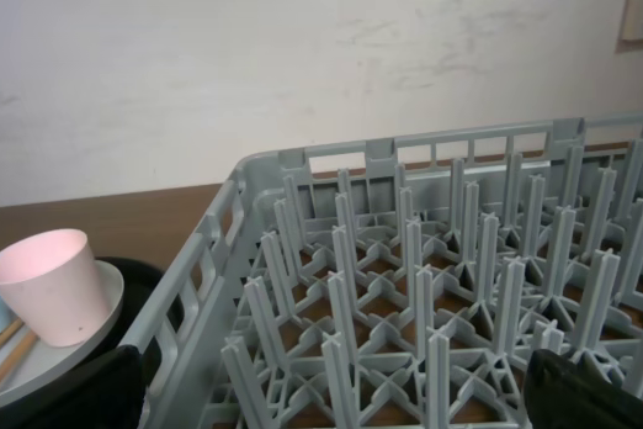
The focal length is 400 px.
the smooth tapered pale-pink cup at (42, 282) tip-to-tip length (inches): 4
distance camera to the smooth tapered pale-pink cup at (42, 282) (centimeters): 30
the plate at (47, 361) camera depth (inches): 13
